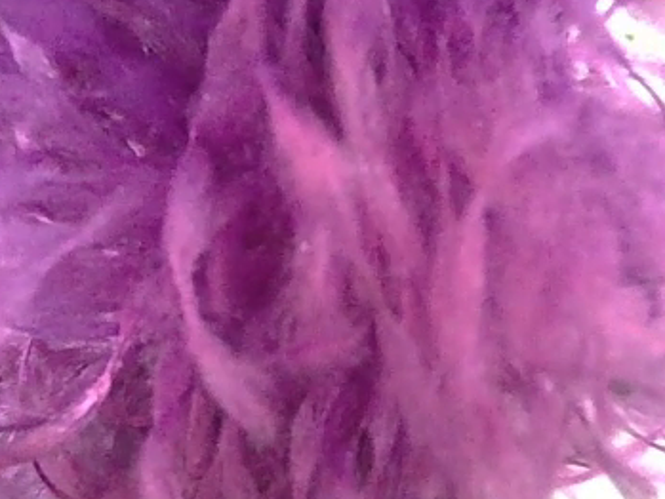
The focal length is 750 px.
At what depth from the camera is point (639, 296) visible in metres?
0.069

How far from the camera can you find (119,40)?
0.076 m

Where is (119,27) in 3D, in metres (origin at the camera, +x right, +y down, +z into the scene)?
(-0.021, -0.022, 0.076)

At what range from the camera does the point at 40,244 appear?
0.243 ft

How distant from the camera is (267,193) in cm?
6.8

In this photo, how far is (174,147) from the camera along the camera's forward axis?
0.075 meters

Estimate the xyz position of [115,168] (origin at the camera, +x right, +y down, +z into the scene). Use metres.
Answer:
(-0.021, -0.008, 0.075)

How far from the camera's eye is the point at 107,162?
0.075m

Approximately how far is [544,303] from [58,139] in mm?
49

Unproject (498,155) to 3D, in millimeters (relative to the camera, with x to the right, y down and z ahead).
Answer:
(15, -8, 68)

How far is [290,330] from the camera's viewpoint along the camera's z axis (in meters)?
0.065

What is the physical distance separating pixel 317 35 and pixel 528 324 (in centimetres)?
3.3

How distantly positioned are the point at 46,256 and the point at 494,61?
47 mm

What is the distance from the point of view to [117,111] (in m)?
0.075

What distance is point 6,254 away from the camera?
2.93 inches
